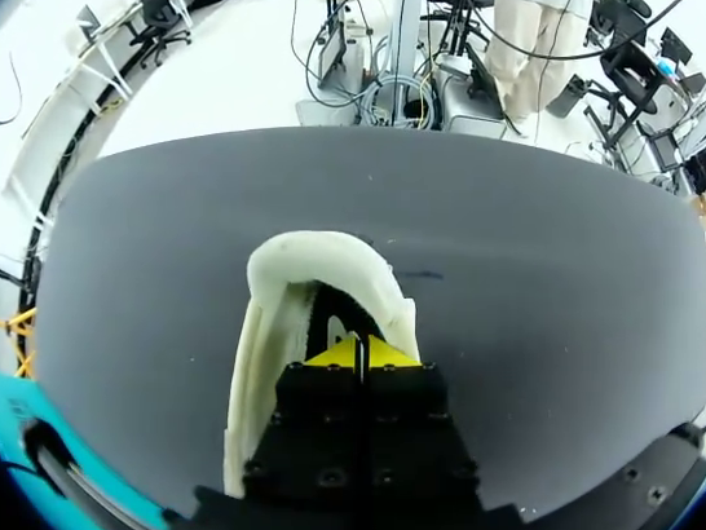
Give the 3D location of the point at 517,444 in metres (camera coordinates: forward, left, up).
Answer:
(0.146, -0.122, -0.142)

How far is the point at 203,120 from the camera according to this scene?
51.28 inches

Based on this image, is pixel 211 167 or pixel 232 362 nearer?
pixel 232 362

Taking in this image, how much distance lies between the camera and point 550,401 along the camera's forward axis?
0.152m

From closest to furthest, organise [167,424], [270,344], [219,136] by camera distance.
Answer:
[270,344]
[167,424]
[219,136]

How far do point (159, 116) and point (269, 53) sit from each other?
0.936 m

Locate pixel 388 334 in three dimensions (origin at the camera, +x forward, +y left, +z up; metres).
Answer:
(0.107, -0.014, -0.028)

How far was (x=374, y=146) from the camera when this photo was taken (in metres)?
0.225

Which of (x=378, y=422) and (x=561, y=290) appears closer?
(x=378, y=422)

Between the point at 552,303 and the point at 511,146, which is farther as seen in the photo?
the point at 511,146

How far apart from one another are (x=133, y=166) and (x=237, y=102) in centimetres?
142.3

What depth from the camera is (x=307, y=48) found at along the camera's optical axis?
1442 mm

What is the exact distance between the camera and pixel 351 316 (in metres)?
0.126

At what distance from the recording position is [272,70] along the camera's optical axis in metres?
1.388

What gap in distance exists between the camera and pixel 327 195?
0.213 m

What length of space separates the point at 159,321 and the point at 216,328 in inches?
2.51

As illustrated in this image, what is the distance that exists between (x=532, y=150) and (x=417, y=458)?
0.285 metres

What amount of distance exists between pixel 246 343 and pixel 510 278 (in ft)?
0.601

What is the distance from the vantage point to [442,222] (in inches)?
7.88

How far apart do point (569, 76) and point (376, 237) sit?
3.743ft

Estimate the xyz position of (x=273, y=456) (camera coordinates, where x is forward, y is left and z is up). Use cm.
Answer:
(5.7, 2.1, -5.2)

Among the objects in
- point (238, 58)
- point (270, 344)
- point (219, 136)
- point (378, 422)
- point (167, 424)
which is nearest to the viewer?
point (378, 422)

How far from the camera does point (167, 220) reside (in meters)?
0.218
